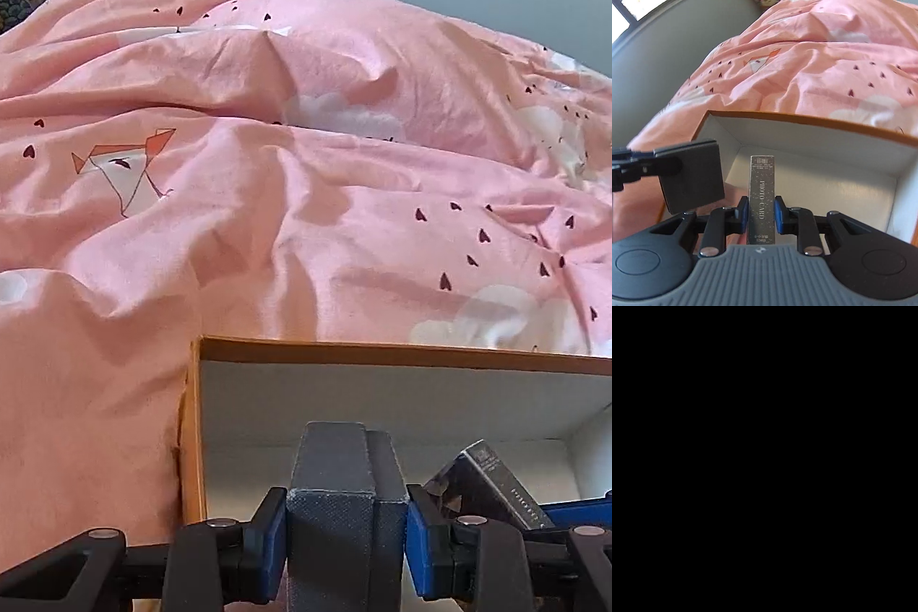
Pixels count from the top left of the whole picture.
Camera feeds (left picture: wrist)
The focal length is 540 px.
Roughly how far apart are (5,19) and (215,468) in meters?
1.89

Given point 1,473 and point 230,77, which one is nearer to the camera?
point 1,473

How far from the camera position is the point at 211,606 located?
0.225 ft

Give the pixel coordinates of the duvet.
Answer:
(349, 192)

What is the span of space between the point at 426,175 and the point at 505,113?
16.6 centimetres

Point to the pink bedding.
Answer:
(276, 192)

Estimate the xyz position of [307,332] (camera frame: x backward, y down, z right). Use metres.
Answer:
(-0.370, 0.018, 0.001)

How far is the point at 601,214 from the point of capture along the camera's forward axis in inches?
21.27

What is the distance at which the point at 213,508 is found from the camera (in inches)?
11.26

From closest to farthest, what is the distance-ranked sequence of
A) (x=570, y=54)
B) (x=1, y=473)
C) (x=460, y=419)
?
(x=1, y=473)
(x=460, y=419)
(x=570, y=54)

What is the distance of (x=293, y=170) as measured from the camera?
0.48 meters

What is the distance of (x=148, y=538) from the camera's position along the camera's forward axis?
24.3 centimetres

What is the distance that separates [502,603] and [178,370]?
27.0cm

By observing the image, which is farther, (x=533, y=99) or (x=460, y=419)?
(x=533, y=99)

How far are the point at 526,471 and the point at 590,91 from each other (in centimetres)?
101.9

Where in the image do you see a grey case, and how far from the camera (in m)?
(335, 539), 0.121 m

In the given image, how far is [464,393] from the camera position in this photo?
301 millimetres

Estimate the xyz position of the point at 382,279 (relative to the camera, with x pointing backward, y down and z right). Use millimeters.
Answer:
(-397, -20, 56)

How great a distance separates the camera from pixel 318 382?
0.27 meters

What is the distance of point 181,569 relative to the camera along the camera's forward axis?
79 mm
